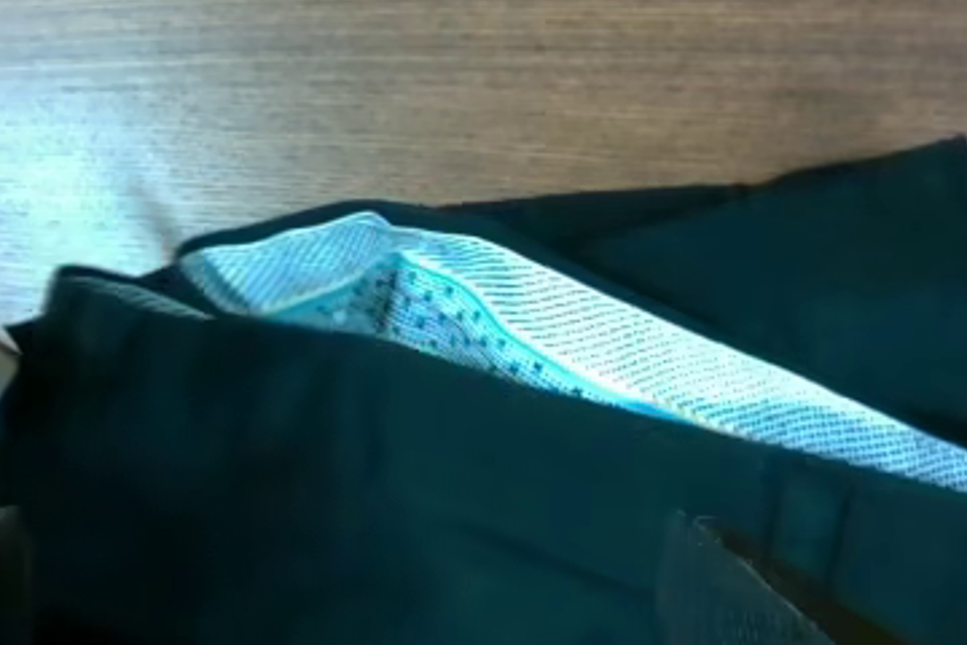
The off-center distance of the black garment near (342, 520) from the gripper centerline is 0.8 cm to the left.
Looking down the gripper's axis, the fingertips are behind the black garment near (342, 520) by 11.6 cm.
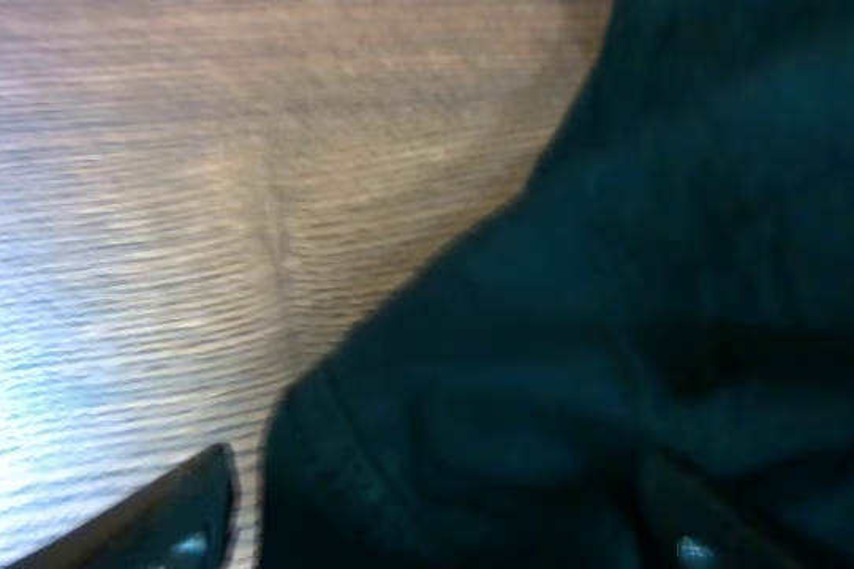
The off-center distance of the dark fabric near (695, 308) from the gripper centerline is 6.7 cm to the right.
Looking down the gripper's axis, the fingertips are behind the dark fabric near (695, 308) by 5.3 cm.
